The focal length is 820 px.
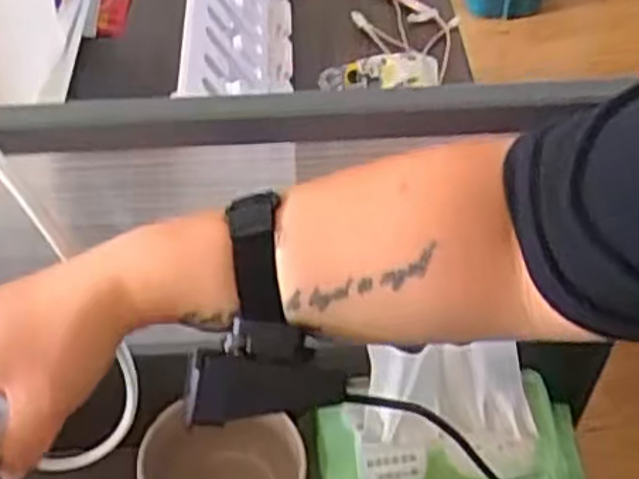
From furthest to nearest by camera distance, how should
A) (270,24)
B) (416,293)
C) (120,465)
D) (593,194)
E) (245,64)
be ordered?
(270,24) > (245,64) > (120,465) > (416,293) > (593,194)

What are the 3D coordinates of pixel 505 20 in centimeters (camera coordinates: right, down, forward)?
(56.1, -66.2, 246.4)

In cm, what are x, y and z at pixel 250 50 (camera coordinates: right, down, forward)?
(-7.5, -20.7, 88.3)

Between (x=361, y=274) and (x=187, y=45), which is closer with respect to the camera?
(x=361, y=274)

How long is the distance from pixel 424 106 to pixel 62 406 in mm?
229

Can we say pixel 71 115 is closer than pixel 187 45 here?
Yes

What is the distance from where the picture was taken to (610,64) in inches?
102.84

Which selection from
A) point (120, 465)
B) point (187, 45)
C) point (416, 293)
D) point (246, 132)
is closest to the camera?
point (416, 293)

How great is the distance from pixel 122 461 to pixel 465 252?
1.359 ft

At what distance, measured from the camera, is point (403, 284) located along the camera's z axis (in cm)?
37.3

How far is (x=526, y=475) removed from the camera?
0.553 m

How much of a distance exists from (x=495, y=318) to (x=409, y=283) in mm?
48

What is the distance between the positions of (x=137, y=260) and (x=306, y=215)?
83mm

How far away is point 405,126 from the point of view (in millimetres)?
417

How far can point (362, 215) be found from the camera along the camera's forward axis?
0.377m

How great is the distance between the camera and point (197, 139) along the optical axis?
0.415m

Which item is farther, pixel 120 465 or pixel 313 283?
pixel 120 465

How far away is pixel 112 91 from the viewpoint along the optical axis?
97.2 cm

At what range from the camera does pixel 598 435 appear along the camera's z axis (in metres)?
0.847

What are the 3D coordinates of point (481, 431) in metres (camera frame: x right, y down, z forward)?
(0.110, 0.130, 0.567)

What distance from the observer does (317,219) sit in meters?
0.380

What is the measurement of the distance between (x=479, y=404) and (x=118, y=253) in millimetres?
295

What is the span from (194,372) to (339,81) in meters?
0.609
